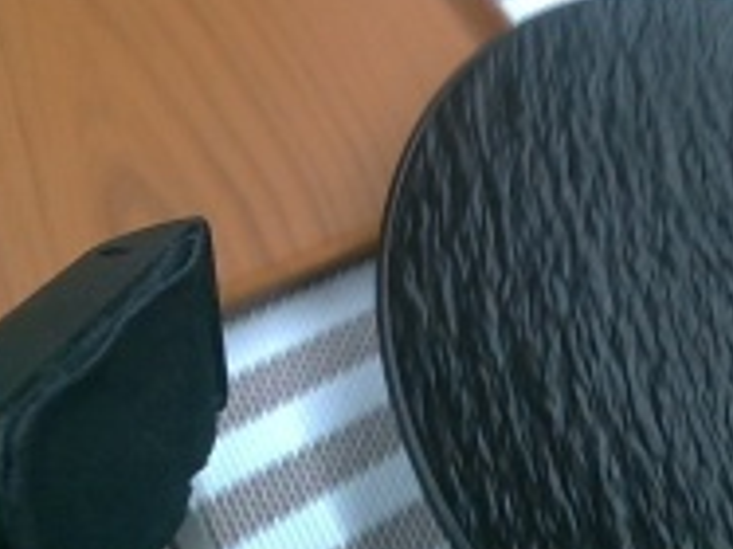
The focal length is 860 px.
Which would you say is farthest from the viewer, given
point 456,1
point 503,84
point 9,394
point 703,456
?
point 456,1

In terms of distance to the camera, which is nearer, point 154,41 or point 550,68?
point 550,68

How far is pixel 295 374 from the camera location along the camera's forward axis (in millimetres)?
207

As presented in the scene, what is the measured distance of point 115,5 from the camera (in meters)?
0.251

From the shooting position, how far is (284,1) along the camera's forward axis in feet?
0.846

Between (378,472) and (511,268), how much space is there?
55 millimetres

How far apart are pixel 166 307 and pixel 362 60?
0.178 meters

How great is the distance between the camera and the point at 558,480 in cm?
18.0

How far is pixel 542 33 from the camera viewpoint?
0.736ft

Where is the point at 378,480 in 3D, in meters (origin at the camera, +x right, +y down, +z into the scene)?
(0.004, 0.046, 0.197)

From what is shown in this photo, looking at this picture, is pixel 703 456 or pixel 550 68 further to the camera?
pixel 550 68

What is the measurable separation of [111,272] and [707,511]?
15.0 cm

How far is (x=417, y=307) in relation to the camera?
0.612 ft

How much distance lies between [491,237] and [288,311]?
53mm

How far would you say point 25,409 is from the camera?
0.221 ft

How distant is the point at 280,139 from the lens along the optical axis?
235 mm

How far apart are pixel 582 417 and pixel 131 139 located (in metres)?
0.134

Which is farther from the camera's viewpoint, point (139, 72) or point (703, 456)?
point (139, 72)

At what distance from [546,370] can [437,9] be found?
0.417 feet

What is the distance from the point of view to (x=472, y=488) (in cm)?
17.2

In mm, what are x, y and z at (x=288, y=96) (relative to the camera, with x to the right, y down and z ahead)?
(-21, -50, 242)

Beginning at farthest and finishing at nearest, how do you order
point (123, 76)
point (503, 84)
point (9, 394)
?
1. point (123, 76)
2. point (503, 84)
3. point (9, 394)

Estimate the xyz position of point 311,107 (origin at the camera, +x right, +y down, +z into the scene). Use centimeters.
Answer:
(-1.4, -4.6, 24.0)
